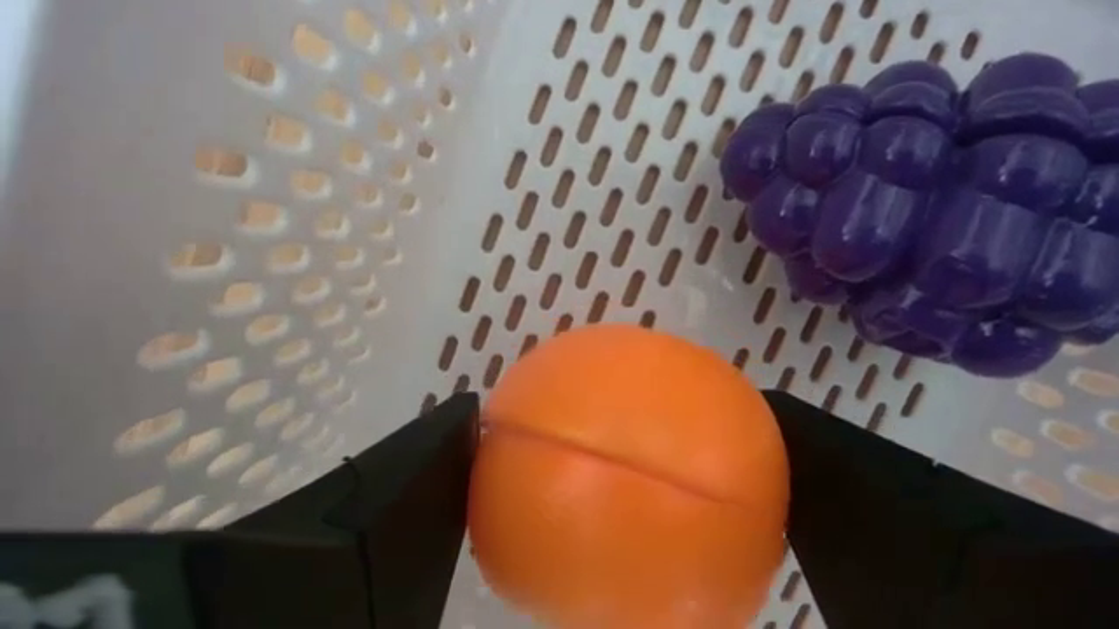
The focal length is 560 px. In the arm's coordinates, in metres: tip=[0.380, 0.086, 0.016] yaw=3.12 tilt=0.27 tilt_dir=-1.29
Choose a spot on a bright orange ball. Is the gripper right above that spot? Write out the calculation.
Bright orange ball: pixel (625, 484)
Going straight down, the gripper lands at: (616, 411)
Gap right in the image ≈ 0.000 m
Gap up in the image ≈ 0.000 m
Image right, in the arm's axes = (cos(yaw), sin(yaw)) = (cos(3.12), sin(3.12)) = (-1.000, 0.022)
Image up, in the arm's axes = (-sin(yaw), cos(yaw)) = (-0.022, -1.000)
Move = gap right * image right + gap up * image up = 0.000 * (-1.000, 0.022) + 0.000 * (-0.022, -1.000) = (0.000, 0.000) m
Goal = tip + move = (0.380, 0.086) + (0.000, 0.000) = (0.380, 0.086) m
Distance to move = sqrt(0.000^2 + 0.000^2) = 0.000 m
Lined up (within 0.02 m)? 0.000 < 0.02, so yes
